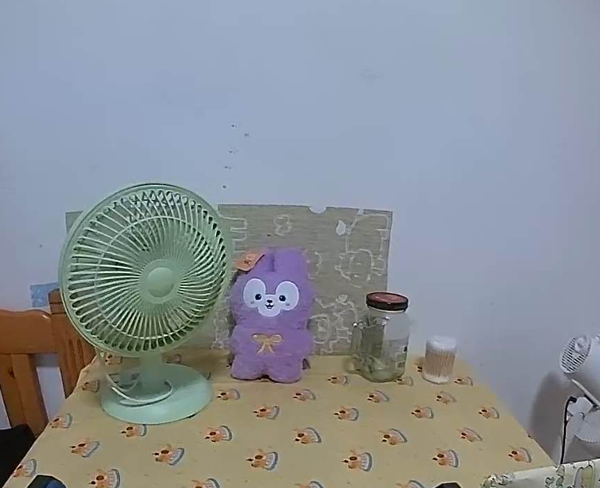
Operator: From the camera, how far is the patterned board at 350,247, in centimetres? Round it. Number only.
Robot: 79
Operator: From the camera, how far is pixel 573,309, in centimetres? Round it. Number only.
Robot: 87
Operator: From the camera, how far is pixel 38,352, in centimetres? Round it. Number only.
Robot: 70
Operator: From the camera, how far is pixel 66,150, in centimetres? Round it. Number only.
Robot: 70
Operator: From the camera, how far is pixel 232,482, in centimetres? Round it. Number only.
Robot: 42
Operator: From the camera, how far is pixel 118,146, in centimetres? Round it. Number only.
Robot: 71
